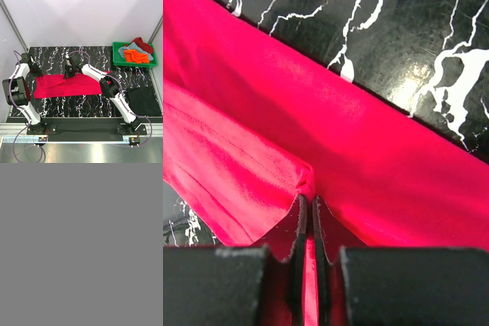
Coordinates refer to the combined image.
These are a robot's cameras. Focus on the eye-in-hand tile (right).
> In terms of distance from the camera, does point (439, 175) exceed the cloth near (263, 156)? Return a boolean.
False
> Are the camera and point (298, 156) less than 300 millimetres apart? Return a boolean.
True
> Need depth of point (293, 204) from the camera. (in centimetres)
In camera coordinates, point (293, 204) has a depth of 12.7 centimetres.
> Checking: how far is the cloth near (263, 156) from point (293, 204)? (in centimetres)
The real-world distance between the cloth near (263, 156) and point (293, 204) is approximately 5.7 centimetres.
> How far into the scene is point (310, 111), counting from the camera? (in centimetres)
In this image, the depth of point (310, 111) is roughly 16.1 centimetres.
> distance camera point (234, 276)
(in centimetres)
Point (234, 276) appears at a camera distance of 3.1 centimetres.
